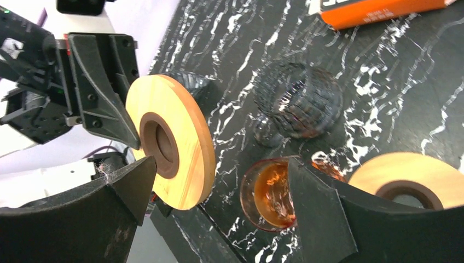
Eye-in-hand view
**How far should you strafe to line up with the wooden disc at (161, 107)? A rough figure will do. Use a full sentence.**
With respect to the gripper tips, the lateral displacement of the wooden disc at (161, 107) is 5 centimeters left.

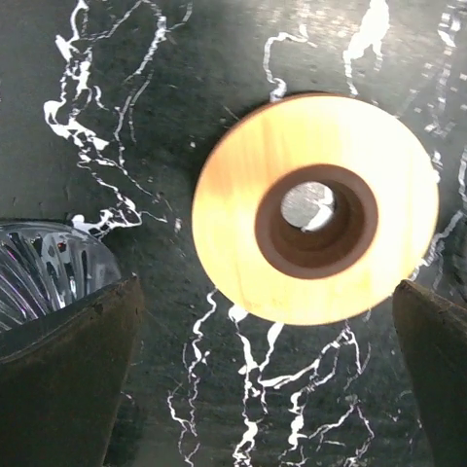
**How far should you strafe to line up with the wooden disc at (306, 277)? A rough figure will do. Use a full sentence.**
With respect to the gripper tips, the lateral displacement of the wooden disc at (306, 277) is 2 centimeters right.

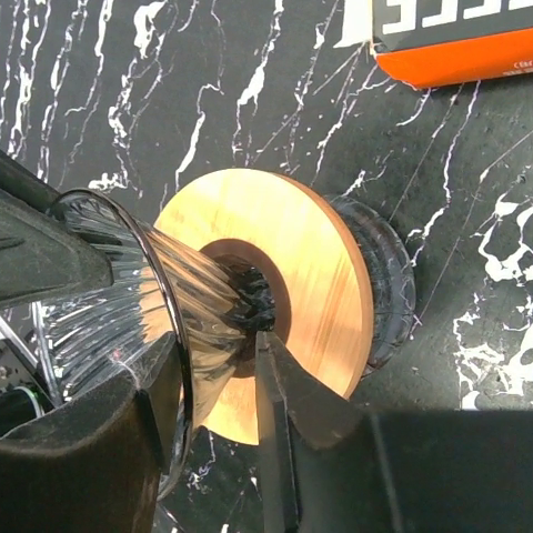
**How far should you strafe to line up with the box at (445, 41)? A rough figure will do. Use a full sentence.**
With respect to the gripper tips, the lateral displacement of the box at (445, 41) is 9 centimeters right.

